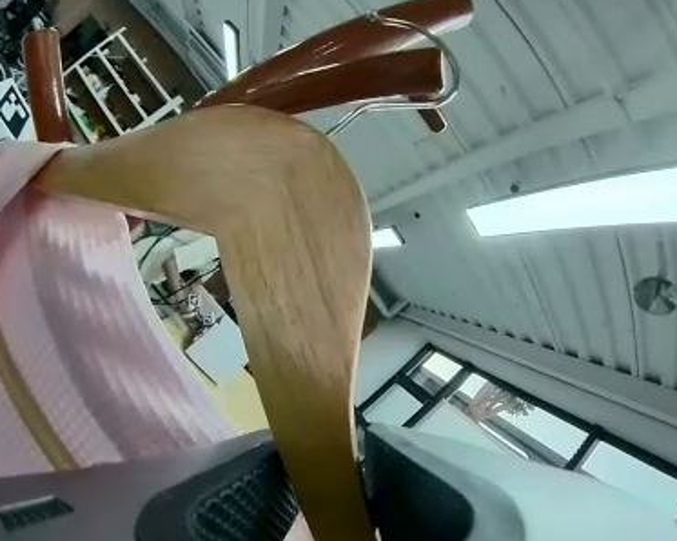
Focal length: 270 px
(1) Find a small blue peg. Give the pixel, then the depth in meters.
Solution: I can't answer that: there isn't a small blue peg in the photo.
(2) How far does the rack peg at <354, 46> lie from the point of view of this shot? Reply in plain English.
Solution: Roughly 0.14 meters.
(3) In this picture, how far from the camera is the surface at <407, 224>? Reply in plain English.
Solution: Roughly 2.86 meters.
